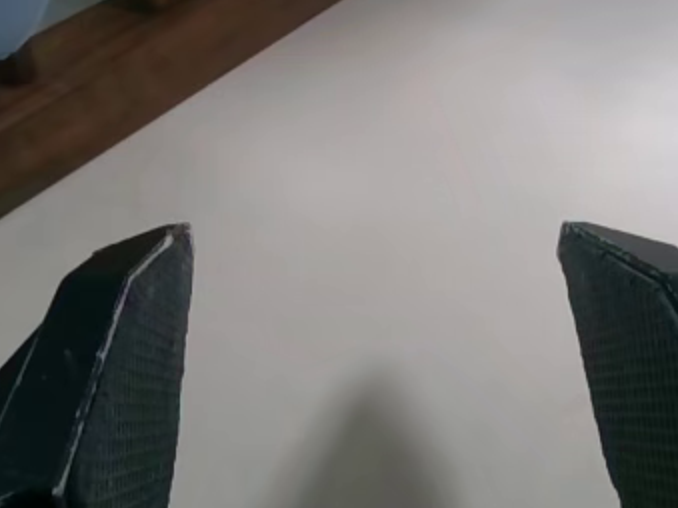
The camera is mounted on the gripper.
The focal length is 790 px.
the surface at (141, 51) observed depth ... 16.9 cm.
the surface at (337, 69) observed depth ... 18.4 cm.
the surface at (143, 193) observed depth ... 15.3 cm.
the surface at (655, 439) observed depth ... 8.0 cm.
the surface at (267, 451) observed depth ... 11.5 cm.
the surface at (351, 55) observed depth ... 18.8 cm.
